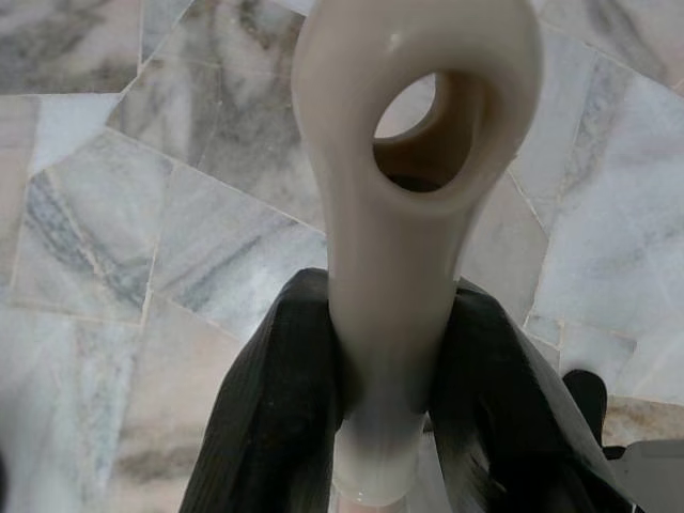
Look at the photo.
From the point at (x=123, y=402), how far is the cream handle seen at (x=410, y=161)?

Straight line: 29.1in.

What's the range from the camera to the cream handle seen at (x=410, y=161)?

That's 2.6in.

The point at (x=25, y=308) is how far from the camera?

It's roughly 27.0in from the lens.

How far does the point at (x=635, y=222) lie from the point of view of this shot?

Looks like 27.0in.

